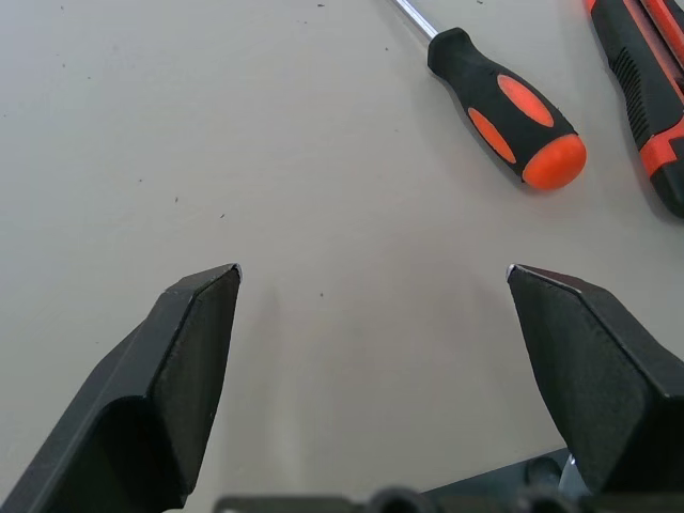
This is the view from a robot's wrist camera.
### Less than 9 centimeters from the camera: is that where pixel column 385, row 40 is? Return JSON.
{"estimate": false}

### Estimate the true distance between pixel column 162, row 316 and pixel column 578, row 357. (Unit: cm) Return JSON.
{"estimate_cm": 7.1}

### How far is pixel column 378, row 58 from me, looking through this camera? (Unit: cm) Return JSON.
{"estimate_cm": 18.3}

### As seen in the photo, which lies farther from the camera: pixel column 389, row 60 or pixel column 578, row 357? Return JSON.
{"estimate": "pixel column 389, row 60"}

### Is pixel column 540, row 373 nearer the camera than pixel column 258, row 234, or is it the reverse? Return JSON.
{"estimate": "pixel column 540, row 373"}

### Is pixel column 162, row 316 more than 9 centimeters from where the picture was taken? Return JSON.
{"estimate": false}

